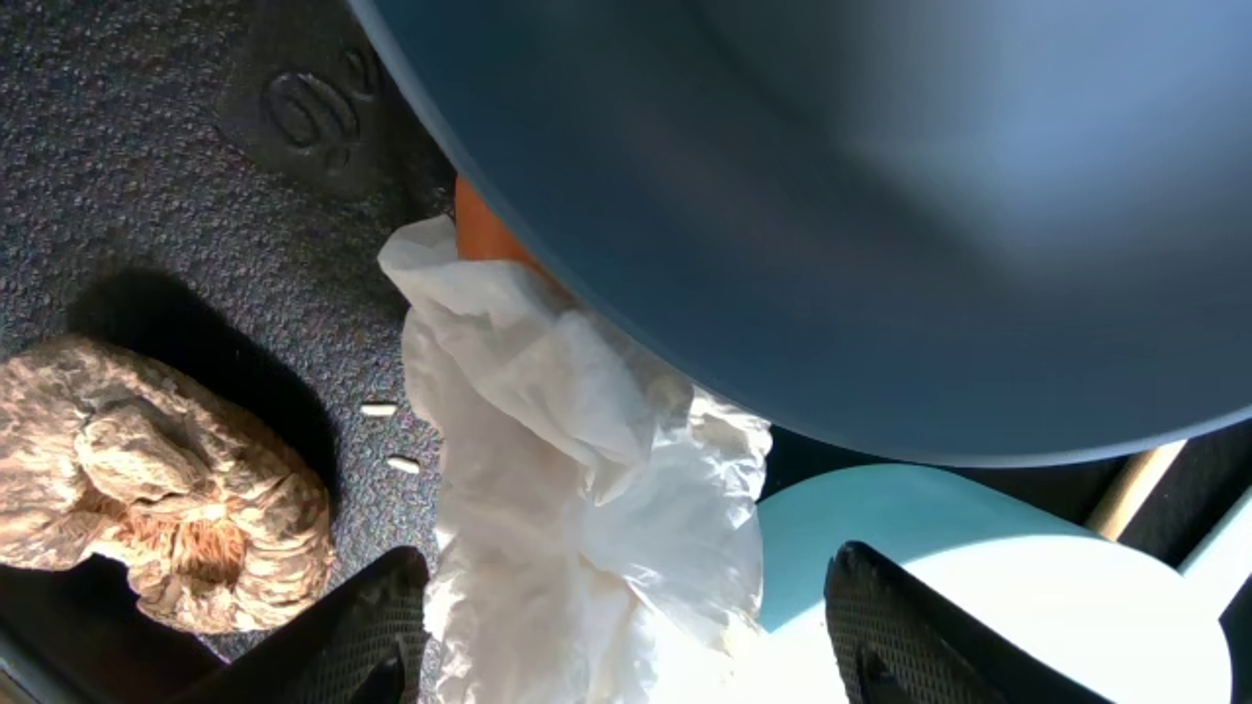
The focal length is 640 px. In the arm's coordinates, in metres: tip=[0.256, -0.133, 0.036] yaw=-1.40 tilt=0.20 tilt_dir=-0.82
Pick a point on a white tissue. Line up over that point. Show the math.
White tissue: at (568, 487)
Spot straight below the gripper: (624, 578)
Error right in the image ≈ -0.008 m
Error up in the image ≈ 0.022 m
Image right, in the arm's axes = (cos(yaw), sin(yaw)) = (cos(-1.40), sin(-1.40)) = (0.170, -0.985)
Image up, in the arm's axes = (-sin(yaw), cos(yaw)) = (0.985, 0.170)
Move = error right × image right + error up × image up = -0.008 × (0.170, -0.985) + 0.022 × (0.985, 0.170) = (0.020, 0.012) m
Target = tip + move = (0.256, -0.133) + (0.020, 0.012) = (0.276, -0.121) m
Distance to move = √(0.020² + 0.012²) = 0.023 m
Lined up already (within 0.02 m)? 0.023 ≥ 0.02, so no
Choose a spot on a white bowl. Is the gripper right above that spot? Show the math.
White bowl: at (979, 585)
Spot straight below the gripper: (624, 578)
Error right in the image ≈ 0.061 m
Error up in the image ≈ -0.007 m
Image right, in the arm's axes = (cos(yaw), sin(yaw)) = (cos(-1.40), sin(-1.40)) = (0.170, -0.985)
Image up, in the arm's axes = (-sin(yaw), cos(yaw)) = (0.985, 0.170)
Move = error right × image right + error up × image up = 0.061 × (0.170, -0.985) + (-0.007) × (0.985, 0.170) = (0.003, -0.061) m
Target = tip + move = (0.256, -0.133) + (0.003, -0.061) = (0.259, -0.194) m
Distance to move = √(0.003² + (-0.061)²) = 0.061 m
Lined up (within 0.02 m)? 0.061 ≥ 0.02, so no
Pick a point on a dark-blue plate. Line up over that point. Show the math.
Dark-blue plate: at (883, 196)
Spot straight below the gripper: (624, 578)
Error right in the image ≈ 0.057 m
Error up in the image ≈ 0.052 m
Image right, in the arm's axes = (cos(yaw), sin(yaw)) = (cos(-1.40), sin(-1.40)) = (0.170, -0.985)
Image up, in the arm's axes = (-sin(yaw), cos(yaw)) = (0.985, 0.170)
Move = error right × image right + error up × image up = 0.057 × (0.170, -0.985) + 0.052 × (0.985, 0.170) = (0.061, -0.047) m
Target = tip + move = (0.256, -0.133) + (0.061, -0.047) = (0.317, -0.180) m
Distance to move = √(0.061² + (-0.047)²) = 0.077 m
Lined up already (within 0.02 m)? 0.077 ≥ 0.02, so no
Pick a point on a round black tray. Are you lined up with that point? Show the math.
Round black tray: at (118, 176)
Spot straight below the gripper: (624, 578)
Error right in the image ≈ -0.080 m
Error up in the image ≈ 0.055 m
Image right, in the arm's axes = (cos(yaw), sin(yaw)) = (cos(-1.40), sin(-1.40)) = (0.170, -0.985)
Image up, in the arm's axes = (-sin(yaw), cos(yaw)) = (0.985, 0.170)
Move = error right × image right + error up × image up = -0.080 × (0.170, -0.985) + 0.055 × (0.985, 0.170) = (0.041, 0.088) m
Target = tip + move = (0.256, -0.133) + (0.041, 0.088) = (0.297, -0.045) m
Distance to move = √(0.041² + 0.088²) = 0.097 m
Lined up (within 0.02 m)? 0.097 ≥ 0.02, so no
